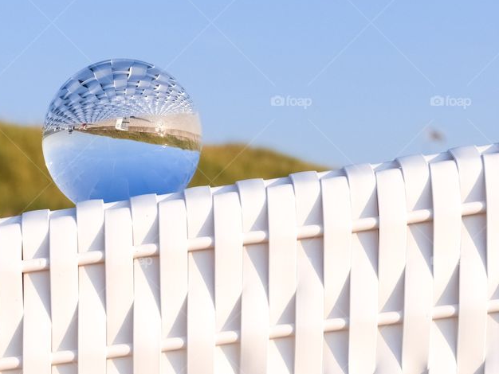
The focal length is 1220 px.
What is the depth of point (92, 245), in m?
0.384
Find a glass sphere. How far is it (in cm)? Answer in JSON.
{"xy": [120, 132], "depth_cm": 60.6}
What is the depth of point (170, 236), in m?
0.382
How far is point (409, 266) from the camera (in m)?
0.385
